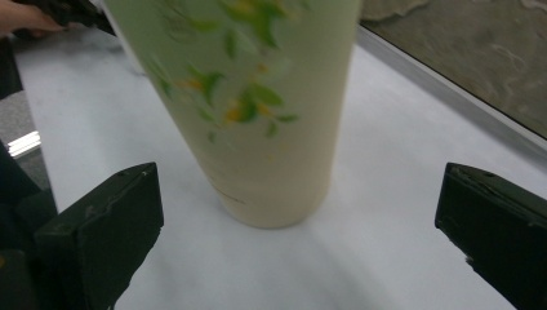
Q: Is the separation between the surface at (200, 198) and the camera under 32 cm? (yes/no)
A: Yes.
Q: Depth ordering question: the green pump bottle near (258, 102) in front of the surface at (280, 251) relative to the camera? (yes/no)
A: Yes.
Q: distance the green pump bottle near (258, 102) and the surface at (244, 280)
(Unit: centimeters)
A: 11.7 cm.
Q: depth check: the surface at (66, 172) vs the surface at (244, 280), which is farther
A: The surface at (66, 172).
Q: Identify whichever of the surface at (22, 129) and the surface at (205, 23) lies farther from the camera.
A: The surface at (22, 129).
